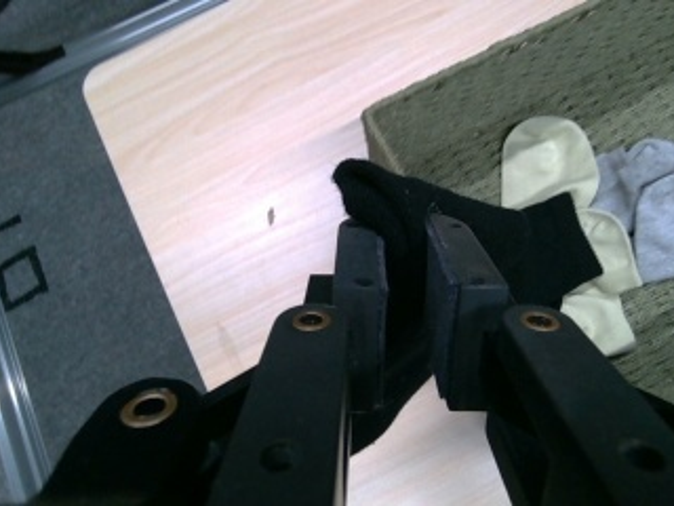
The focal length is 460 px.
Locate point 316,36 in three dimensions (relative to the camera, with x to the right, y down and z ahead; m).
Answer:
(-0.018, -0.205, 0.436)

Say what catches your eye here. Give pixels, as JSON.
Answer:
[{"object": "black sock", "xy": [510, 239]}]

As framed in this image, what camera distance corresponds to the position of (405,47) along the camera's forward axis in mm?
423

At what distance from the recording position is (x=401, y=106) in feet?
0.977

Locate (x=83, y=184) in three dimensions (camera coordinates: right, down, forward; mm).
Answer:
(-621, -168, 1164)

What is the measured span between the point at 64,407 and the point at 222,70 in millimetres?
961

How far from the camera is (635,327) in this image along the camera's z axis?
34.8cm

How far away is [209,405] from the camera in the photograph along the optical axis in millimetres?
70

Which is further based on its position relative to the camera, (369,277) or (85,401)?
(85,401)

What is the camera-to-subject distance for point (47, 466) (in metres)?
1.052

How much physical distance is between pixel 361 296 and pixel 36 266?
4.209 feet

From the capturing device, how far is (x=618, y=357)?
0.345 m

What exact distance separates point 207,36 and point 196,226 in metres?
0.189

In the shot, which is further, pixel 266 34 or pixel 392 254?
pixel 266 34

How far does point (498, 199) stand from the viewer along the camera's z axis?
381 millimetres

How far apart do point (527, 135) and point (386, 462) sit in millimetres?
294

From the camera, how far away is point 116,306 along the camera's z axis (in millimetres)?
1092

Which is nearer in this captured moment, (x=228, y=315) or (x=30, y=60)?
(x=228, y=315)
